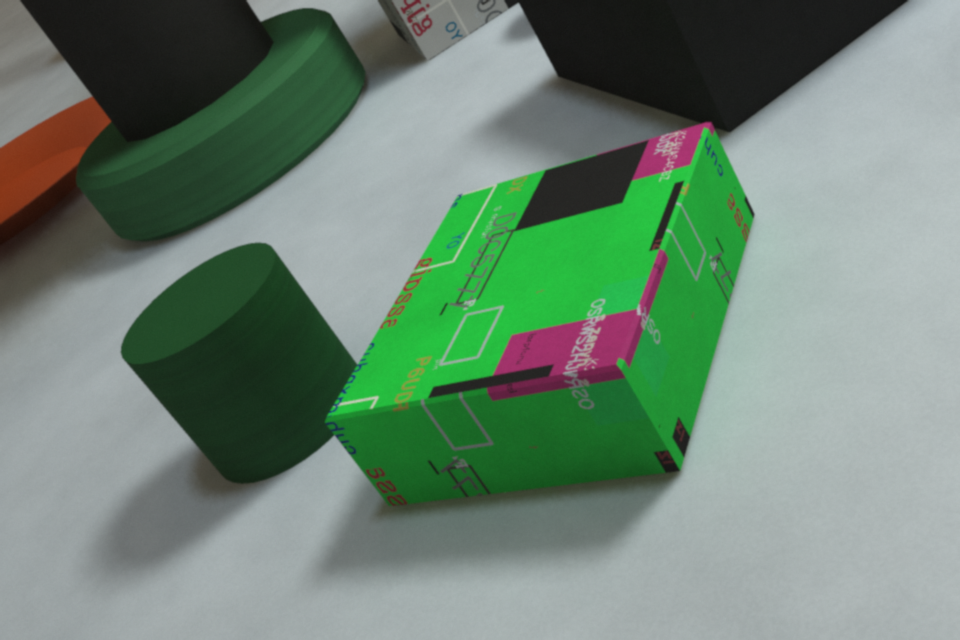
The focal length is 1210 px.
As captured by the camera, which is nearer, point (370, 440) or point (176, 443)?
point (370, 440)

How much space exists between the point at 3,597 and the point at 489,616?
16.9 cm

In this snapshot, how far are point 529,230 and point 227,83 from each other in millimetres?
260

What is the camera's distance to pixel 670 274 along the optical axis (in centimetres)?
24.3

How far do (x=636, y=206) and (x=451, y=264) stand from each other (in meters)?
0.05

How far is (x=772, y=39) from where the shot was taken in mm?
323

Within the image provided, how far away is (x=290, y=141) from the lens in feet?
1.60

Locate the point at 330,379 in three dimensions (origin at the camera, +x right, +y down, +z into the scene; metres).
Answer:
(-0.038, 0.015, 0.308)

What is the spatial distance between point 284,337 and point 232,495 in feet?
0.15

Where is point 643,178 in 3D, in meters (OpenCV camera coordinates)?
(0.036, -0.032, 0.270)

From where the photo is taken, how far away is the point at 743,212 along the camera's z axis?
28.3 centimetres

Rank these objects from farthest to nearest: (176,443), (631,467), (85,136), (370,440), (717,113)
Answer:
(85,136) → (176,443) → (717,113) → (370,440) → (631,467)

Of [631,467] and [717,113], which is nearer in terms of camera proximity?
[631,467]

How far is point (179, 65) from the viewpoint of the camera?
0.49m

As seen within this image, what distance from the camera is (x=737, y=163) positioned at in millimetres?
314

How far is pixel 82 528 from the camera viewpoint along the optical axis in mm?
339

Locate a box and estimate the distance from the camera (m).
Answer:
(554, 328), 0.239 m

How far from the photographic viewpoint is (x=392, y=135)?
1.524 feet
